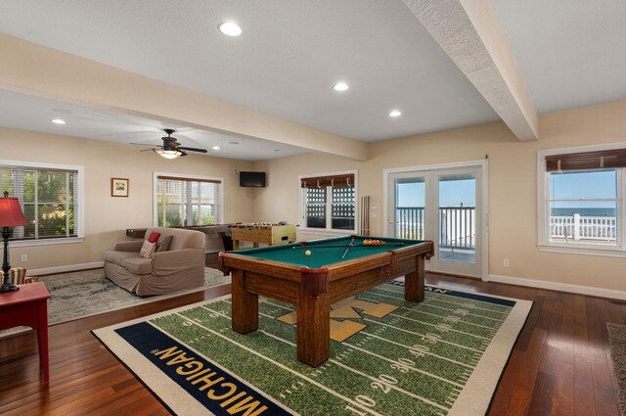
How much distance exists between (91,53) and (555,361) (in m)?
4.76

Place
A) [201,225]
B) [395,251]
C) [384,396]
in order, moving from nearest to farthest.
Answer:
[384,396]
[395,251]
[201,225]

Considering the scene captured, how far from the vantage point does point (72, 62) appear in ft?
8.96

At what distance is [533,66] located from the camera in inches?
115

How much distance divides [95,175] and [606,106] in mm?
8581

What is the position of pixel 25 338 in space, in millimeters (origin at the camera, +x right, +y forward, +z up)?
(-2724, 2832, -1235)

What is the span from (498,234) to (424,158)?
5.94 ft

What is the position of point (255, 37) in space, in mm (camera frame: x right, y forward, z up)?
(-466, 2432, 1387)

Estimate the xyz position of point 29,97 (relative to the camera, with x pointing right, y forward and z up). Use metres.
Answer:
(-3.43, 3.61, 1.34)

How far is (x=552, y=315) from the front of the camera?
11.2 feet

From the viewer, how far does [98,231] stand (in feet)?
19.8

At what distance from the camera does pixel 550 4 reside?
2041 mm

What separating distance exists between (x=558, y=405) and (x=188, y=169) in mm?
7588

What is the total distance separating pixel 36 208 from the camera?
18.0 ft

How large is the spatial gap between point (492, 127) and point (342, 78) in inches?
120

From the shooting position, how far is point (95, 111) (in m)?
4.15

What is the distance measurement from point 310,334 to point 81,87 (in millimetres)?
3038

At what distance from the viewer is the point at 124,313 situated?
346 cm

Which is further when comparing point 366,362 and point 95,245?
point 95,245

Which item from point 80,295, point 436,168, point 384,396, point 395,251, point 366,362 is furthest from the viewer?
point 436,168

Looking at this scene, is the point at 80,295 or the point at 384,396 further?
the point at 80,295

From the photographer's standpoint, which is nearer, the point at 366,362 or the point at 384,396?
the point at 384,396

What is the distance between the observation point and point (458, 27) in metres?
1.74
